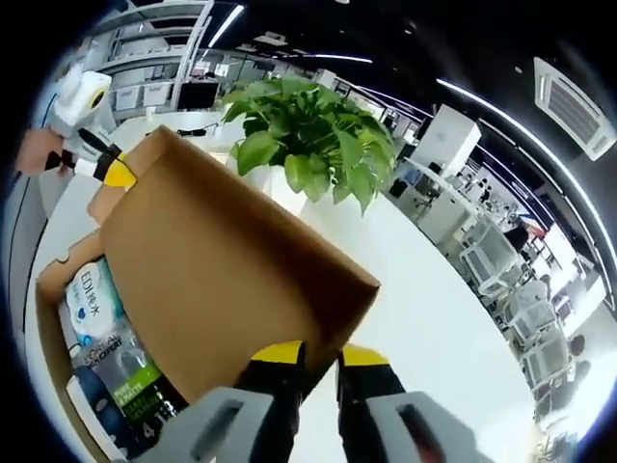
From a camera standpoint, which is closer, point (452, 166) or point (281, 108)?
point (281, 108)

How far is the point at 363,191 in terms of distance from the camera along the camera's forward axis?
329mm

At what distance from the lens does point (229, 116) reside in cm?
28.5

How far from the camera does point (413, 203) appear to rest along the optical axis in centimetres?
364.3

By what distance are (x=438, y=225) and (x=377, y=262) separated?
267.5 centimetres

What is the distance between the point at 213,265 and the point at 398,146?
19.245ft

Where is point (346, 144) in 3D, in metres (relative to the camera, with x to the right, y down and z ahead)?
(0.040, -0.151, 0.267)

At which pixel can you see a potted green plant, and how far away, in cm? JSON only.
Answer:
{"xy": [312, 145], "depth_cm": 31.7}

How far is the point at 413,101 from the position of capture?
412.5 cm

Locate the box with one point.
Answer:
[55,265]

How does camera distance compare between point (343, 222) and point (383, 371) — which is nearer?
point (383, 371)

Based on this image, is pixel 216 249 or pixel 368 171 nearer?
pixel 216 249

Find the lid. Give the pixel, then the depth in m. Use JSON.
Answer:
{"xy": [222, 280], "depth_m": 0.132}

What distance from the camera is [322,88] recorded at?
0.235 m

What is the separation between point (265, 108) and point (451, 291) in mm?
665

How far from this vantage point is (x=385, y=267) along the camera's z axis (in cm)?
46.3

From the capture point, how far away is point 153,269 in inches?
5.01

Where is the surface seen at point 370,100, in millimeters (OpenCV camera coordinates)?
(1564, -4454, 4809)

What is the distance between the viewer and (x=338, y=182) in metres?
0.376

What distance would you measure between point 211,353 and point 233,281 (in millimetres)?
54
